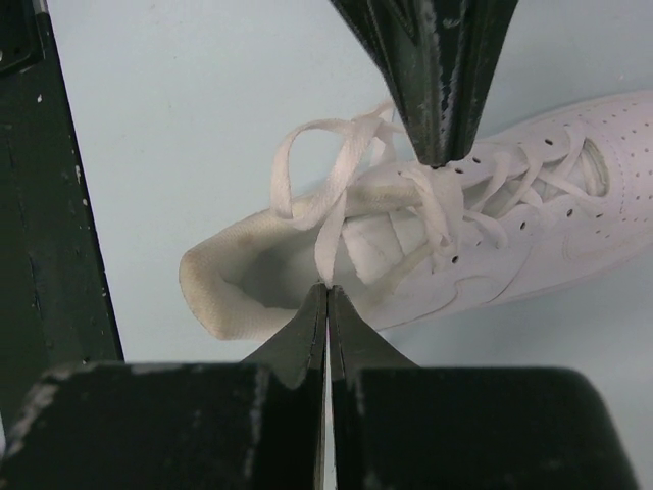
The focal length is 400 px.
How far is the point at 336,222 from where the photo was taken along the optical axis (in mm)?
150

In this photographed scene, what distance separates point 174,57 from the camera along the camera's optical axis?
0.32m

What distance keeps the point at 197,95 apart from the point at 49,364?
0.815ft

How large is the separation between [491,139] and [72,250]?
1.061 feet

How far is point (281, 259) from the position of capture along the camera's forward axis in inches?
9.92

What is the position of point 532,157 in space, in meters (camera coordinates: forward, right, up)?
(0.176, 0.089, 0.040)

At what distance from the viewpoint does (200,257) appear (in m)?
0.18

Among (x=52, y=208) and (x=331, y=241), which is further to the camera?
(x=52, y=208)

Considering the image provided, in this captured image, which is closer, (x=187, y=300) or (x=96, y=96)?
(x=187, y=300)

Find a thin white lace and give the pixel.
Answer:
(329, 230)

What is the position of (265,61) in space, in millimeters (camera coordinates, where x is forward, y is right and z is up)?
(299, -49, 140)

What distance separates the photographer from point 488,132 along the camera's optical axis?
26.2cm

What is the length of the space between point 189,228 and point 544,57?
27.5cm

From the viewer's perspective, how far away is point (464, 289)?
0.624 ft

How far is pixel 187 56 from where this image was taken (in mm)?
314

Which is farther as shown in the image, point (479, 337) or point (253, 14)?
point (253, 14)

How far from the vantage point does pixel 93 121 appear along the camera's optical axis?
330mm

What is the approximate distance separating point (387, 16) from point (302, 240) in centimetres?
16.1
